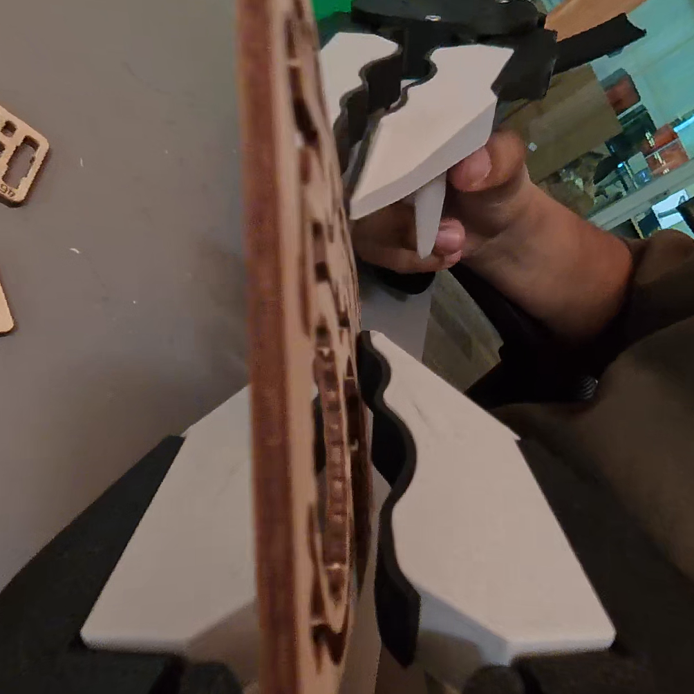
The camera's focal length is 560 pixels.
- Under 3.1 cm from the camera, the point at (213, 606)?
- no
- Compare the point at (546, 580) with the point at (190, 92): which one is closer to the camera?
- the point at (546, 580)
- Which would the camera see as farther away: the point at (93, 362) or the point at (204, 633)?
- the point at (93, 362)
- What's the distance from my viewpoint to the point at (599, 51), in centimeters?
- 201.0 cm
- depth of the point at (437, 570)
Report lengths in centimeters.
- 7.0 cm
